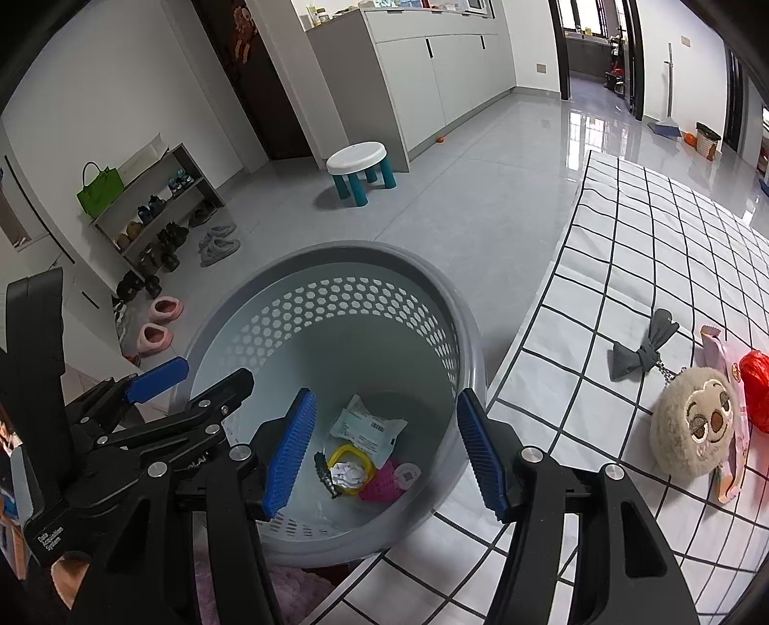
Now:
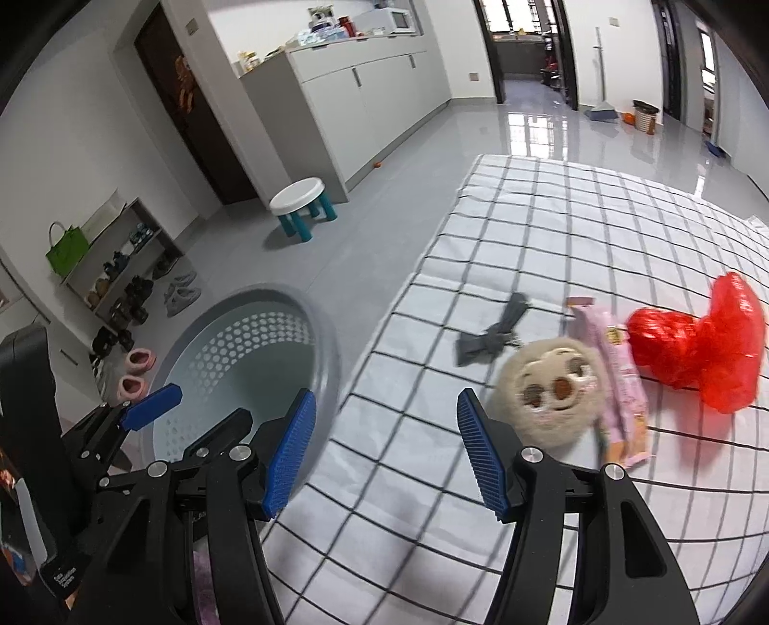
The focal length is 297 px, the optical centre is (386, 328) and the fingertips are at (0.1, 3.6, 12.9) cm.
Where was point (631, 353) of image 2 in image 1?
[744, 392]
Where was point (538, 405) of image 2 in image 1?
[701, 435]
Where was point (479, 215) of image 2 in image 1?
[608, 213]
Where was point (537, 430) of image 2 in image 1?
[695, 461]
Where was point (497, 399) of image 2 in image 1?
[669, 427]
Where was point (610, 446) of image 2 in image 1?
[723, 479]
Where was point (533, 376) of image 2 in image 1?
[697, 405]
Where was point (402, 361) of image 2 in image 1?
[557, 366]
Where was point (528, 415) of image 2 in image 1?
[693, 445]
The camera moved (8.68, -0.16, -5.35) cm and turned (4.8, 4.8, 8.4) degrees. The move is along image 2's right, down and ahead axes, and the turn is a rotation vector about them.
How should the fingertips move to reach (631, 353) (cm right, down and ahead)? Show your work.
Match in image 1: (744, 392)
Lens distortion: too large to triangulate
Depth ~ 15.6 cm
Right of the camera ~ 17.5 cm
Down from the camera ~ 1.8 cm
Offset = (right, down, depth) - fingertips = (17.5, 1.8, 15.6) - (0.1, 3.6, 12.9) = (17.4, -1.8, 2.7) cm
Would closing now pinch that exact spot? no
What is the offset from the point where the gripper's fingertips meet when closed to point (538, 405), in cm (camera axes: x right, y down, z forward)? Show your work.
Match in image 1: (701, 435)
Lens distortion: too large to triangulate
Depth ~ 14.3 cm
Right of the camera ~ 8.3 cm
Down from the camera ~ 4.2 cm
Offset = (right, down, depth) - fingertips = (8.3, 4.2, 14.3) - (0.1, 3.6, 12.9) = (8.2, 0.6, 1.4) cm
Would closing now pinch that exact spot? no
